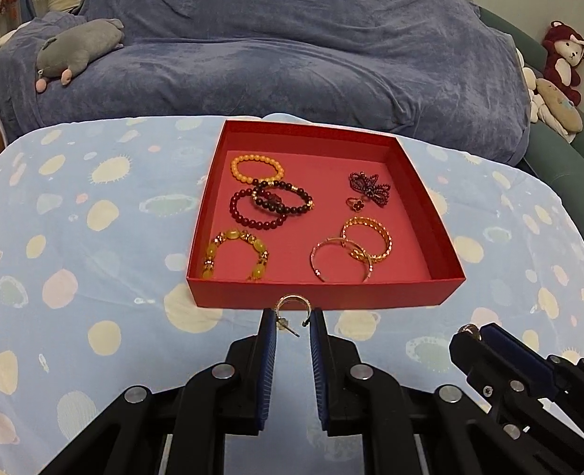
[INFO] the spot at 105,78 camera depth (cm): 70.5
[INFO] the spot at 109,360 range from camera (cm): 19.2
[INFO] the spot at 220,356 distance from viewpoint (cm): 21.3
[INFO] true distance the spot at 220,356 to the spot at 141,39 (cm): 140.5
[INFO] the spot at 336,45 distance to camera (cm): 98.9
[INFO] Euclidean the spot at 109,360–the spot at 105,78 (cm): 93.6
[INFO] further back: the spot at 199,160 or the spot at 498,143: spot at 498,143
